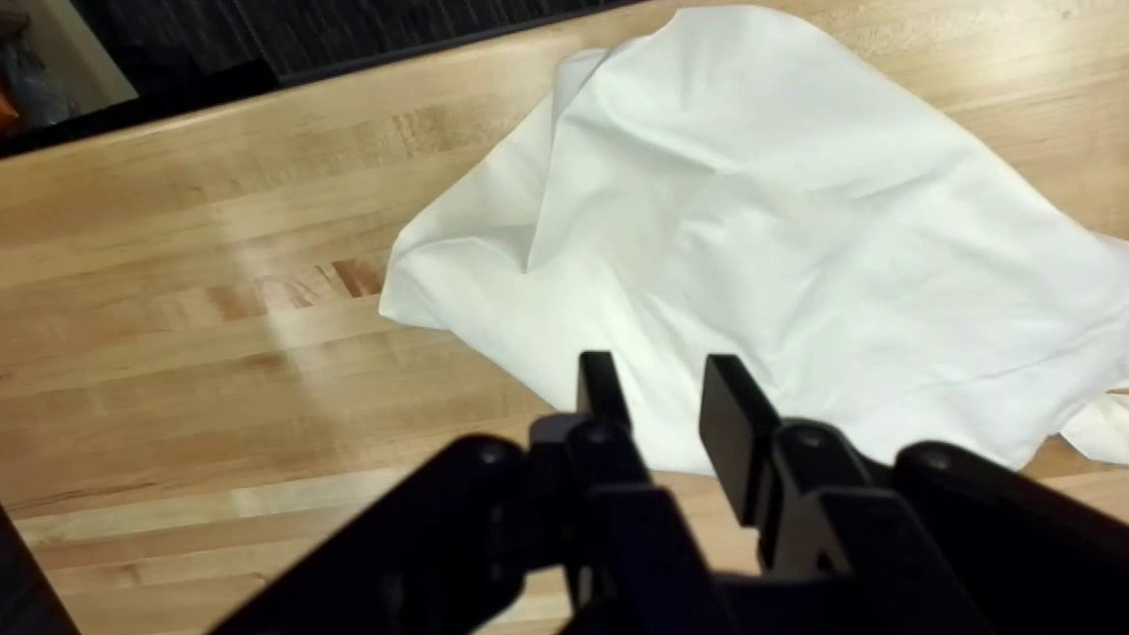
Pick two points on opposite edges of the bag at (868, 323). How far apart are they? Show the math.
Real span ≈ 42.4 cm
Edge pixels: (518, 125), (1114, 463)
Span in pixels = √((1114 − 518)² + (463 − 125)²) = 685 px
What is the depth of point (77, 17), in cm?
122.3
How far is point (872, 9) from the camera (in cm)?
37.4
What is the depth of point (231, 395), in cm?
51.4
